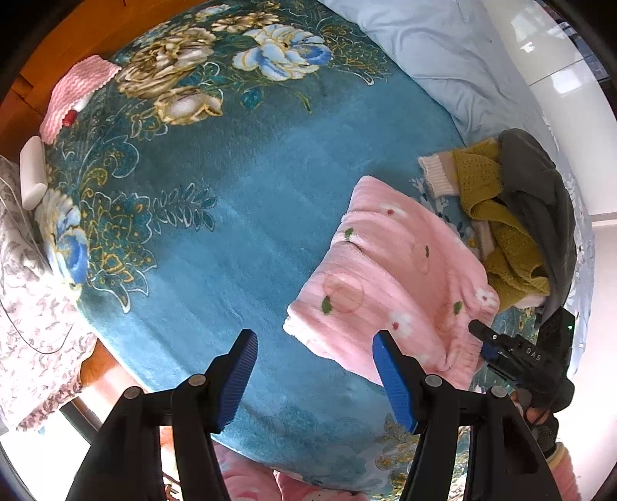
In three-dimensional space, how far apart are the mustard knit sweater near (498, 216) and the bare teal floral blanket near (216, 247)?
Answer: 45.4 cm
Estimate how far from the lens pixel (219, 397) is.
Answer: 7.0 cm
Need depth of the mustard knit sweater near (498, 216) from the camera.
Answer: 31.6 cm
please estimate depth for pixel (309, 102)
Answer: 31.1 cm
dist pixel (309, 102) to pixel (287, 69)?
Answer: 9.1 cm
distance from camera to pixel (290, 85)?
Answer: 30.5 cm
